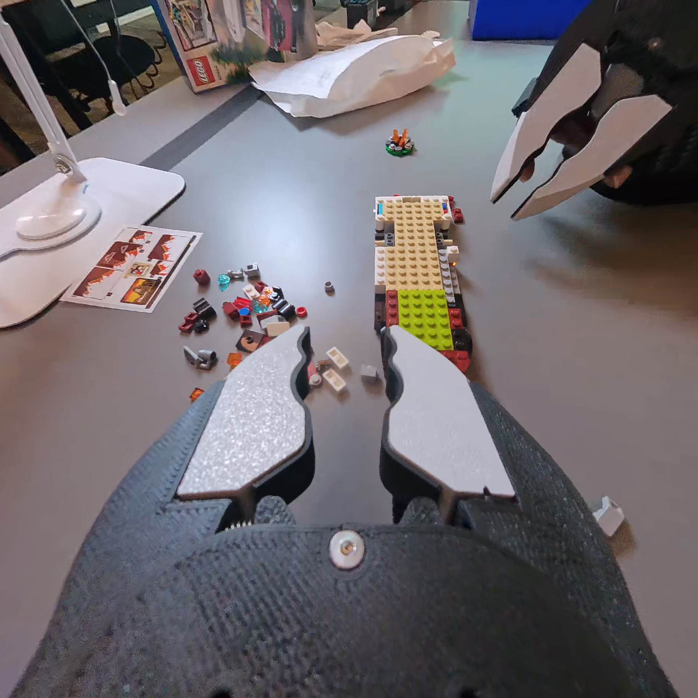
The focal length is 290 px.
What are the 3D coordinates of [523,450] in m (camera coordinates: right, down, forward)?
(0.043, 0.025, 0.072)

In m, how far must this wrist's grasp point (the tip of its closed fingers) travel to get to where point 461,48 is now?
0.645

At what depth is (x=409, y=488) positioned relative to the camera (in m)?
0.071

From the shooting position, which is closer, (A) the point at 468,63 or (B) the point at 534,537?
(B) the point at 534,537

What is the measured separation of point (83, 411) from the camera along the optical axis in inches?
7.66

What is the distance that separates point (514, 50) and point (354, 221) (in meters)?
0.494

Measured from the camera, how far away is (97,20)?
4.040 feet

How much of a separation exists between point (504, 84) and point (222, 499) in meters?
0.596

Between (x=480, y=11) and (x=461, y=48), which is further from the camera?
(x=480, y=11)

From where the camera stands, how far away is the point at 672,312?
0.686ft

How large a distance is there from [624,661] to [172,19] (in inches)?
26.05

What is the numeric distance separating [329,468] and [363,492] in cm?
2.3

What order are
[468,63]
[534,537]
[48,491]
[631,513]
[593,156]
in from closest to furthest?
[534,537] → [631,513] → [48,491] → [593,156] → [468,63]

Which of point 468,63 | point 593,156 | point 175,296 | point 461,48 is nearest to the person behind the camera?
point 593,156

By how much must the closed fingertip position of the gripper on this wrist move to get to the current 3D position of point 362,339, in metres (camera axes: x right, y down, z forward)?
(0.011, 0.002, 0.068)

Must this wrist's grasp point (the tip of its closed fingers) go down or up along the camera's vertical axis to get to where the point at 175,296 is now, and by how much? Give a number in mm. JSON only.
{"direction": "up", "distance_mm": 35}

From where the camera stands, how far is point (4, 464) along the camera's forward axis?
179 mm

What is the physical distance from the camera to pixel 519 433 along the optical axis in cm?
7.7

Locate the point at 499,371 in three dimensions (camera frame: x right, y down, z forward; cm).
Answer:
(10.0, 1.5, 19.4)

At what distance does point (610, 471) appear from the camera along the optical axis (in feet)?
0.524

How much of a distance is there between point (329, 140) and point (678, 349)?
0.393 meters

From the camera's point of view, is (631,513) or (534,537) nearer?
(534,537)

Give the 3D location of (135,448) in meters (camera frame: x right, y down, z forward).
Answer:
(-0.131, 0.061, 0.181)

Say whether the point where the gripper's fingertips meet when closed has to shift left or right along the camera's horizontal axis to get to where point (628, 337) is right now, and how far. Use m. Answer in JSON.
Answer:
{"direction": "right", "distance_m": 0.192}

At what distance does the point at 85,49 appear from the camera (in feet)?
4.913

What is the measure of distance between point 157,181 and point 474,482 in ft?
1.377

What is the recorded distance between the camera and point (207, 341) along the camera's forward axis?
219mm
